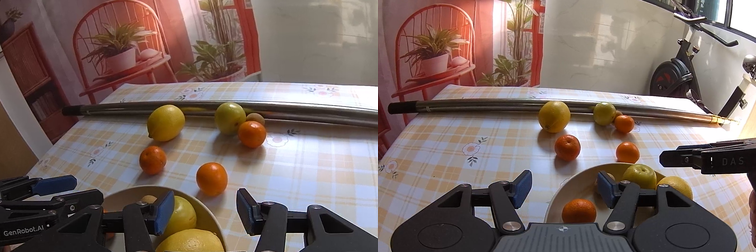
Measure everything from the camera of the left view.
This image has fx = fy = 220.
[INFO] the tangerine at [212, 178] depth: 23.3 cm.
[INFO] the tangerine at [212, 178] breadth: 3.6 cm.
